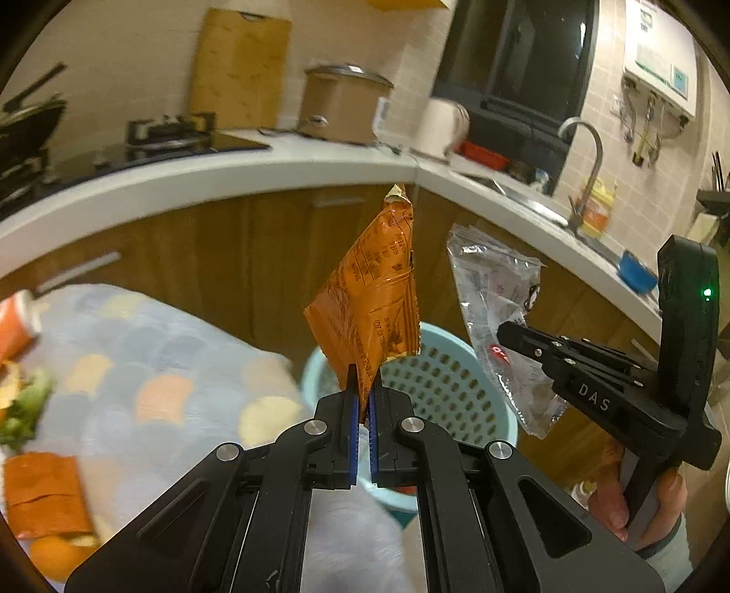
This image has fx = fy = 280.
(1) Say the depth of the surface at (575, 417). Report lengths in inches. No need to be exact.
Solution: approx. 21 inches
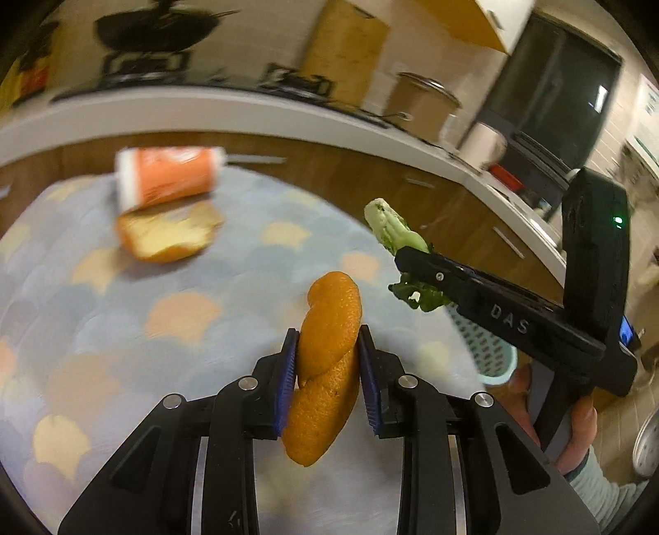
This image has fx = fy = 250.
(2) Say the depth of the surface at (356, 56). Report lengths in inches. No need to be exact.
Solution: approx. 28 inches
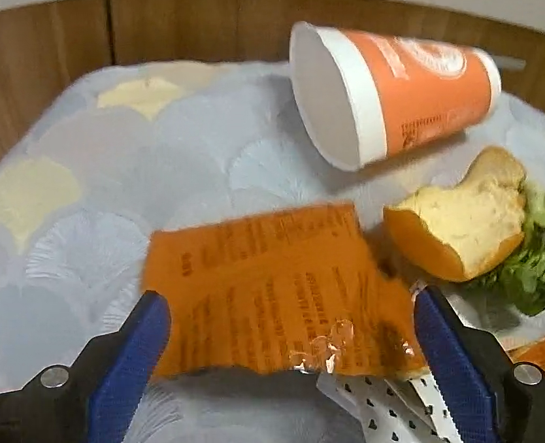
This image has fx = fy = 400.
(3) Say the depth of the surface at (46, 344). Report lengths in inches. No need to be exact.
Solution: approx. 5 inches
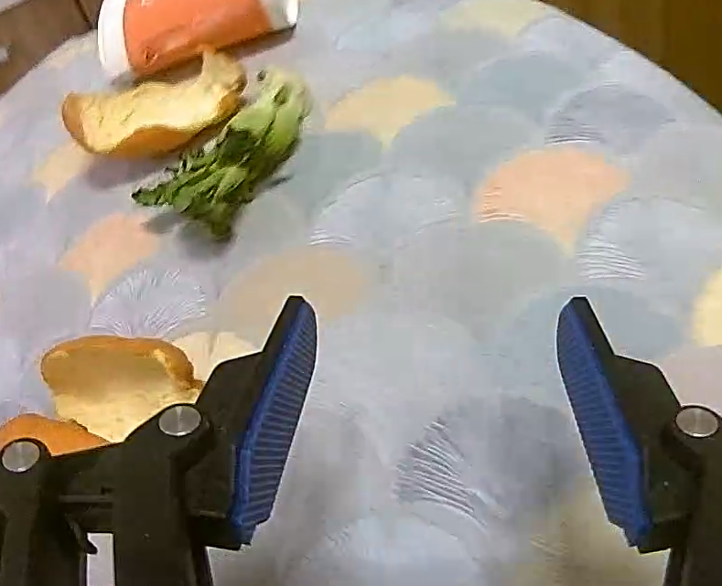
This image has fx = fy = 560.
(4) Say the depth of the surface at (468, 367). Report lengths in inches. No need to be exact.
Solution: approx. 7 inches
